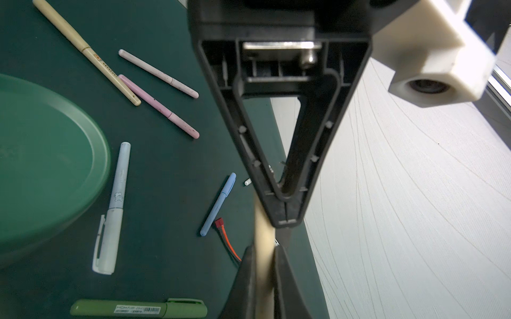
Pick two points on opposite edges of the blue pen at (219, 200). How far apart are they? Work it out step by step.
Actual size ≈ 13.6 cm
Edge pixels: (201, 236), (235, 173)
Size in pixels = sqrt((235 - 201)^2 + (236 - 173)^2) = 72 px
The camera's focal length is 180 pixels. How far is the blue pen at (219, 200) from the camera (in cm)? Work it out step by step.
Distance = focal length * actual size / size in pixels = 180 * 13.6 / 72 = 34.0 cm
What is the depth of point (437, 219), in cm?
45.5
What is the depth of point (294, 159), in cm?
8.7
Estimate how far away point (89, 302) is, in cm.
15.6
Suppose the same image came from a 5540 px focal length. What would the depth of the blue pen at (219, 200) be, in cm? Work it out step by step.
Distance = focal length * actual size / size in pixels = 5540 * 13.6 / 72 = 1046.4 cm
